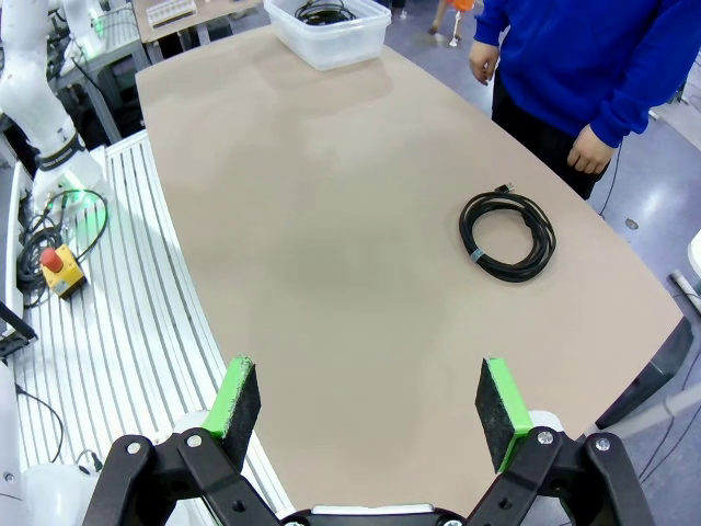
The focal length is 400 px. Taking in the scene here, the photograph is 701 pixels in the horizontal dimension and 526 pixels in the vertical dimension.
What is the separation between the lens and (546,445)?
0.283 ft

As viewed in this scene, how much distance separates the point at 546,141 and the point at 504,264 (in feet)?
1.793

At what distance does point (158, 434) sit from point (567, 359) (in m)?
0.586

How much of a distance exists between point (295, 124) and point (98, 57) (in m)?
1.457

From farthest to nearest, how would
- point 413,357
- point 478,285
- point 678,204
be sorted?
1. point 678,204
2. point 478,285
3. point 413,357

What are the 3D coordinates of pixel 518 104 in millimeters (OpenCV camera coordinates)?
(410, -409, 857)

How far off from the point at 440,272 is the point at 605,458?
0.435m

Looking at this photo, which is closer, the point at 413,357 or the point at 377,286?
the point at 413,357

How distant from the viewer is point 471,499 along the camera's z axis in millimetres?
351

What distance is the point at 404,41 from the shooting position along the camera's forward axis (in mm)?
2770

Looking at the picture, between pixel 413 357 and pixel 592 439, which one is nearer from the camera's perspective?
pixel 592 439

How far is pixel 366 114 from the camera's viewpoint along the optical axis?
701 mm

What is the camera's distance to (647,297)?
0.475 metres

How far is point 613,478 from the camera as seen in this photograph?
0.070 metres

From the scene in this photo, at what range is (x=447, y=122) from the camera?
68.8cm

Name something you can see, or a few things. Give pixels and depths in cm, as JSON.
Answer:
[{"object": "tabletop", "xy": [307, 241], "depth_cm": 53.9}, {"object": "bin", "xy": [328, 49], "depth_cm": 74.7}]

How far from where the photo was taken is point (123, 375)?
1.903 ft

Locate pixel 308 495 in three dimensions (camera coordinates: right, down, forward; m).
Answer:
(-0.044, 0.230, 0.360)
